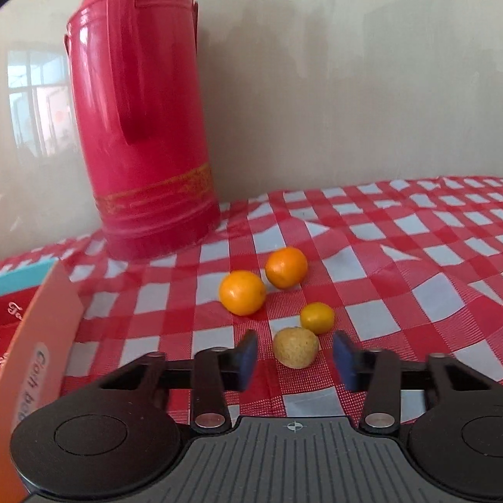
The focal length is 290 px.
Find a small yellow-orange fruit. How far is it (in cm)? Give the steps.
Pixel: (317, 317)
Edge pixels: (302, 309), (333, 326)
Apparent size = sqrt((333 - 302)^2 + (326 - 309)^2) = 35 px
True size ≈ 2.3 cm
Distance from the camera = focal length * true size / apparent size = 290 * 2.3 / 35 = 19.1 cm
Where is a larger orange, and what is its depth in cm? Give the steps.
Pixel: (242, 292)
Edge pixels: (221, 282), (263, 303)
Apparent size = sqrt((263 - 221)^2 + (303 - 282)^2) = 47 px
True size ≈ 3.4 cm
Distance from the camera = focal length * true size / apparent size = 290 * 3.4 / 47 = 21.0 cm
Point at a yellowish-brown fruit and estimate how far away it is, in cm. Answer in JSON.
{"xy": [296, 347], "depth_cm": 15.5}
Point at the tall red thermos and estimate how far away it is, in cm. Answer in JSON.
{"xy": [141, 128], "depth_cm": 20.7}
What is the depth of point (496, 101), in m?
0.402
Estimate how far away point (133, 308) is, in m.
0.215
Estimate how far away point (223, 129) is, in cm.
36.4
